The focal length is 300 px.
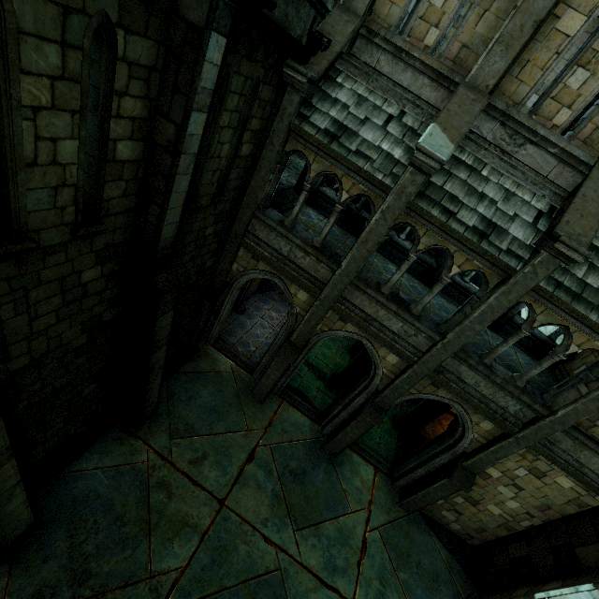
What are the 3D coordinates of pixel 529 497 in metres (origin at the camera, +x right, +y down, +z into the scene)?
(6.74, 5.81, 8.79)

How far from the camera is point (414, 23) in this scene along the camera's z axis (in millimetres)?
6438

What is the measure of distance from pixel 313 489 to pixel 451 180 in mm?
9604

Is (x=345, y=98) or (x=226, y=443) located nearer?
(x=345, y=98)

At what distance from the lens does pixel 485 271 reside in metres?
6.93

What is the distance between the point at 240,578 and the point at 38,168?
29.9 feet

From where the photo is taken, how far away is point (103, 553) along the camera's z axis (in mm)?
6441

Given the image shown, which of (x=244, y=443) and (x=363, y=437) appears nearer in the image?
(x=244, y=443)

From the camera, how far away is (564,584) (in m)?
7.47

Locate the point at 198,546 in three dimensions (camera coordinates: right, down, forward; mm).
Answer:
(-2437, 5973, 7254)

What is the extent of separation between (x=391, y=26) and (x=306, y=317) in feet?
23.5

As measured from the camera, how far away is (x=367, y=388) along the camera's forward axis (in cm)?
960

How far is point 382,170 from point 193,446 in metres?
8.99

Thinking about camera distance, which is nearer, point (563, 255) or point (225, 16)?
point (225, 16)

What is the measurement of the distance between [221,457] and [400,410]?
8.97m

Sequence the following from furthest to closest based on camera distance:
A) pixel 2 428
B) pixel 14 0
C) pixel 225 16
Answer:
pixel 2 428, pixel 225 16, pixel 14 0

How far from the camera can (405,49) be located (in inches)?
257

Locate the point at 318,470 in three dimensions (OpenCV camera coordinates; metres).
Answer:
(0.64, 5.74, 10.06)

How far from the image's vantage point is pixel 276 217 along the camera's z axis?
27.3 ft

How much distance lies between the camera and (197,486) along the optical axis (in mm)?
8125

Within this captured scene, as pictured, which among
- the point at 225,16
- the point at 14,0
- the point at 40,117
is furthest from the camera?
the point at 225,16

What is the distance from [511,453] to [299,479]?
6.18 metres

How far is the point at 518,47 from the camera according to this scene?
5.84 m
